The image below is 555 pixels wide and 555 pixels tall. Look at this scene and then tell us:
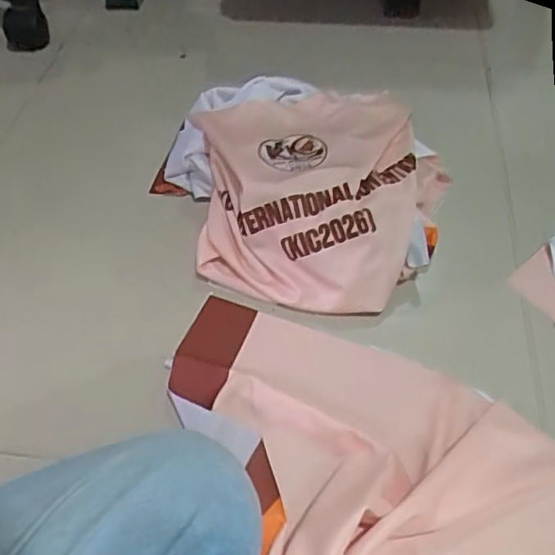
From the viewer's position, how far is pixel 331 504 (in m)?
0.42

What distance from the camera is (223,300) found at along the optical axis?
576 mm

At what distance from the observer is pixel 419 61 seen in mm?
1014

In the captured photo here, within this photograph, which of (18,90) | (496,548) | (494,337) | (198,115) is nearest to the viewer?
(496,548)

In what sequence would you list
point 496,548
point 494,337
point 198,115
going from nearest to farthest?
point 496,548 < point 494,337 < point 198,115

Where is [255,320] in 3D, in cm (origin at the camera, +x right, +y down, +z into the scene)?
(-2.1, 4.1, 55.9)

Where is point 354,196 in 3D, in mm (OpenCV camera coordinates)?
(72, -77, 560)

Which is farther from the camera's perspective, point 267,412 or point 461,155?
point 461,155

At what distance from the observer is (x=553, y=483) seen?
0.45m

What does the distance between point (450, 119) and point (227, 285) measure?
39.9 centimetres

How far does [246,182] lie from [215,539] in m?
0.33

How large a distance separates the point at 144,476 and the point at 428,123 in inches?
22.87

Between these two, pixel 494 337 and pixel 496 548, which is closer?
pixel 496 548

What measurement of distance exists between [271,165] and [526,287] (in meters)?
0.28

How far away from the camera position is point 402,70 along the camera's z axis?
1.01m

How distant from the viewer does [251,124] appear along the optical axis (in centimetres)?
67.7

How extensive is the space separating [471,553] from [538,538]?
0.05 meters

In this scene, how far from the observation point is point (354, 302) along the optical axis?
0.55 m

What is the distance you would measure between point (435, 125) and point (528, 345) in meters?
0.34

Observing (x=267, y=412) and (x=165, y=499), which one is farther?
(x=267, y=412)

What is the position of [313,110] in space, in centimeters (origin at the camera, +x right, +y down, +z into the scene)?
(4.2, -19.8, 69.9)

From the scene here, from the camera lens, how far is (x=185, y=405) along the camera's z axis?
47.7cm

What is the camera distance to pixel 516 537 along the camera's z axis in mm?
424
